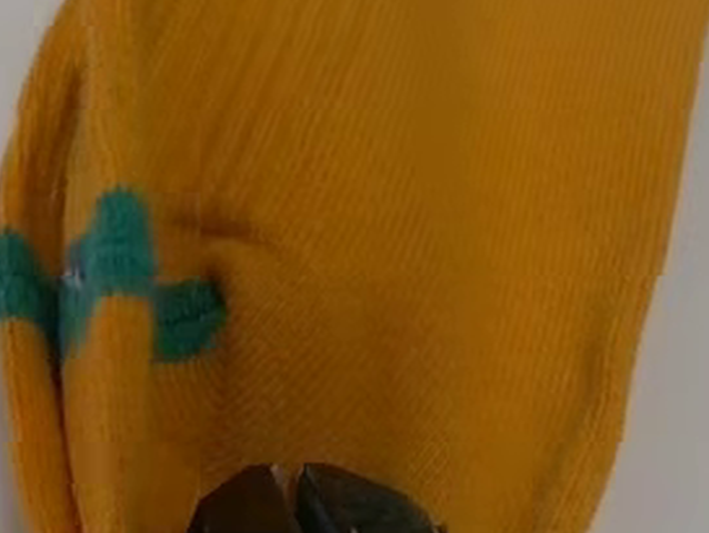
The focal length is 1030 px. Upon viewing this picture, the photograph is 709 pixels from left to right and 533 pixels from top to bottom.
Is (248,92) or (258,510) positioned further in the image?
(248,92)

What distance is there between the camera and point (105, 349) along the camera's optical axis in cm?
8.8

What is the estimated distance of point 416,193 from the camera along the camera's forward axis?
11.7 centimetres

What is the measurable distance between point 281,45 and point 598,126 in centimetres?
4.2

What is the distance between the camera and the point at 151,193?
10.4 cm

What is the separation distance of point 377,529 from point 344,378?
30mm

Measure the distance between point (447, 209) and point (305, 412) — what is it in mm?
31

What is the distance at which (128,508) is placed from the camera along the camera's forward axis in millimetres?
84

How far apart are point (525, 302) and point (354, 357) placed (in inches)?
0.88

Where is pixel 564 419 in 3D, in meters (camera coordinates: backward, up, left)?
(-0.110, -0.016, -0.022)

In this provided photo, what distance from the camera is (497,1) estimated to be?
139 mm

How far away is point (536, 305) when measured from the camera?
0.116 meters

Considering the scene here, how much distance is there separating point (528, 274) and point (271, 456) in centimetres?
3.8

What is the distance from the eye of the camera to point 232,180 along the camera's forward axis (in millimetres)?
109

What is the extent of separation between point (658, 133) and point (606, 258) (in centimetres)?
2.3

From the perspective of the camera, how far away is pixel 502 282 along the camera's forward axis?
117mm

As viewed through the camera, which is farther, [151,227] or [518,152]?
[518,152]

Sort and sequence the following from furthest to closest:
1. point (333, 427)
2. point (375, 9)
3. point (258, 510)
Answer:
point (375, 9) → point (333, 427) → point (258, 510)

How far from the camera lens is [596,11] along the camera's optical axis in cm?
14.4

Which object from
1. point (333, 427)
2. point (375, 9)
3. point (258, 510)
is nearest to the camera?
point (258, 510)

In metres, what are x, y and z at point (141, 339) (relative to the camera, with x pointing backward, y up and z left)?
(-0.090, -0.006, 0.019)

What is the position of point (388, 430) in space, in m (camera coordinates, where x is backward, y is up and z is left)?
(-0.103, -0.016, -0.003)
